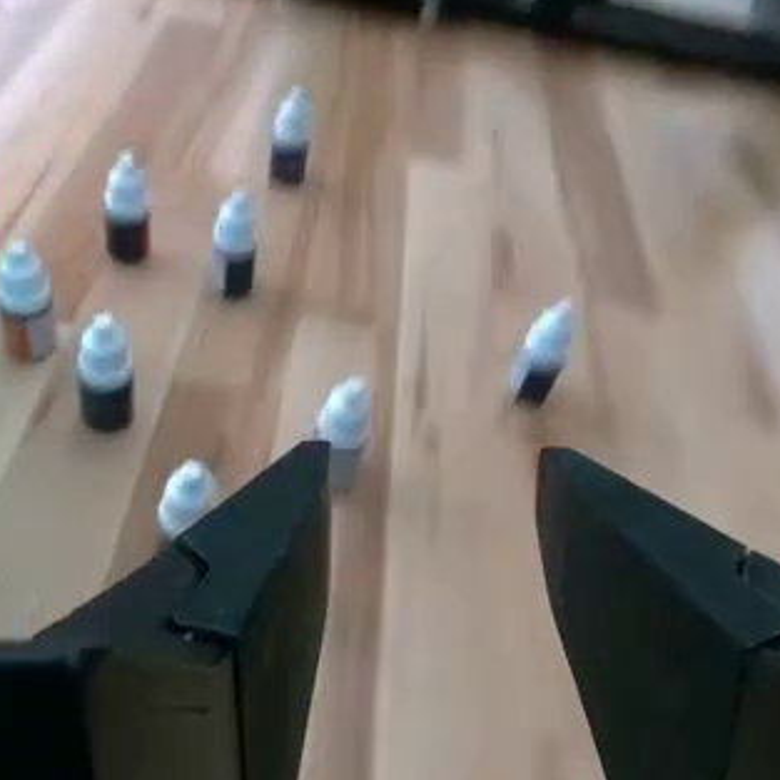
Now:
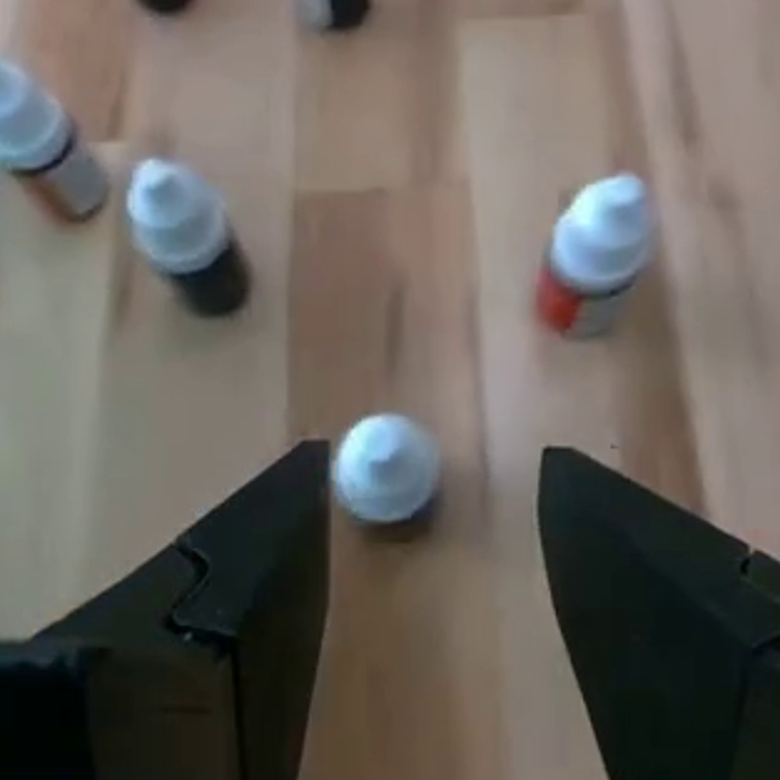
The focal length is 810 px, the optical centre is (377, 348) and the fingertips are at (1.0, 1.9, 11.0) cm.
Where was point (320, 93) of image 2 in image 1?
[205, 329]
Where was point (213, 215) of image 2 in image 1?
[127, 359]
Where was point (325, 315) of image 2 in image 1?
[172, 451]
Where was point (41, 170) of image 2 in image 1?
[22, 318]
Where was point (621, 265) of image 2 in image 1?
[353, 431]
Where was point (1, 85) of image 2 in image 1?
[24, 261]
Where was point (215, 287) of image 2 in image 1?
[112, 410]
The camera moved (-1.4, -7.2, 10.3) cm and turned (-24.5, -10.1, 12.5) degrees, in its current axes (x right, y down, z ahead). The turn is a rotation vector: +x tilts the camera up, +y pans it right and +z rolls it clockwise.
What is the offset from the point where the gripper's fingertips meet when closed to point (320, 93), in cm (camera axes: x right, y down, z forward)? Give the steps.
Same point in image 1: (205, 329)
Lens distortion: small
With the camera's turn undone = (205, 329) rotated by (24.5, 10.1, -12.5) degrees = (301, -10)
Parallax in y = -10 - 93 = -103 px
Pixels from centre = -10 - 348 = -358 px
Depth = (focal length × move down - pixels from centre × move ahead) / parallax = (810 × (-7.2) - (-358) × 10.3) / (-103) = (-5832 - (-3687.4)) / (-103) = -2144.6 / (-103) = 20.8 cm
Right of the camera = (x - centre x) × depth / focal length = (320 - 377) × 20.8 / 810 = -1.5 cm
Down from the camera = (y - centre y) × depth / focal length = (93 - 348) × 20.8 / 810 = -6.5 cm
From the fingertips = (right, down, depth) - fingertips = (-1.5, -6.5, 20.8) - (1.0, 1.9, 11.0) = (-2.5, -8.4, 9.8) cm
Is that point where the fingertips would close? no
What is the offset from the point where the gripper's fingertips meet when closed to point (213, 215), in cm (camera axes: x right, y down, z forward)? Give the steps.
Same point in image 1: (127, 359)
Lens distortion: small
With the camera's turn undone = (127, 359) rotated by (24.5, 10.1, -12.5) degrees = (234, 44)
Parallax in y = 44 - 215 = -171 px
Pixels from centre = 44 - 348 = -304 px
Depth = (focal length × move down - pixels from centre × move ahead) / parallax = (810 × (-7.2) - (-304) × 10.3) / (-171) = (-5832 - (-3131.2)) / (-171) = -2700.8 / (-171) = 15.8 cm
Right of the camera = (x - centre x) × depth / focal length = (213 - 377) × 15.8 / 810 = -3.2 cm
Down from the camera = (y - centre y) × depth / focal length = (215 - 348) × 15.8 / 810 = -2.6 cm
From the fingertips = (right, down, depth) - fingertips = (-3.2, -2.6, 15.8) - (1.0, 1.9, 11.0) = (-4.2, -4.5, 4.8) cm
Is that point where the fingertips would close? no
